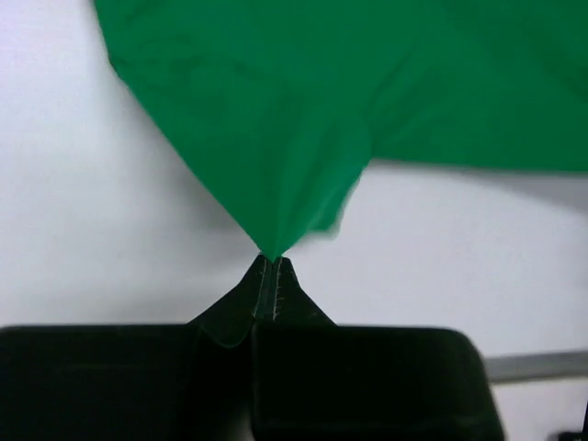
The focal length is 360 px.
> How far is the spot at 218,252 from me, looking through this camera?
about 31.8 centimeters
> Please tell me the depth of the spot at 534,414 as seen from the camera.
about 43.4 centimeters
> Does the spot at 407,35 or the spot at 234,293 sit farther from the camera?
the spot at 407,35
> Estimate the distance between the camera and the spot at 525,398.
about 42.6 centimeters
> Under 60 centimeters from the camera, the spot at 392,189? (Y/N)
Y
> what depth is the spot at 541,125 at
about 36.8 centimeters
